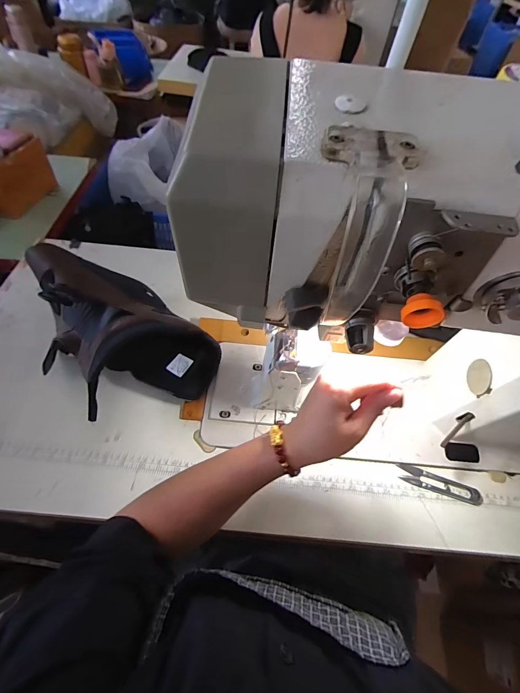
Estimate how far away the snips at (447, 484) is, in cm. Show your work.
Edges: (397, 467), (482, 497)
Real size ≈ 13.3 cm
Size in the image = sqrt((482 - 397)^2 + (497 - 467)^2) = 90 px
Focal length ≈ 340 px
Distance from the camera = focal length * real size / size in the image = 340 * 13.3 / 90 = 50.2 cm
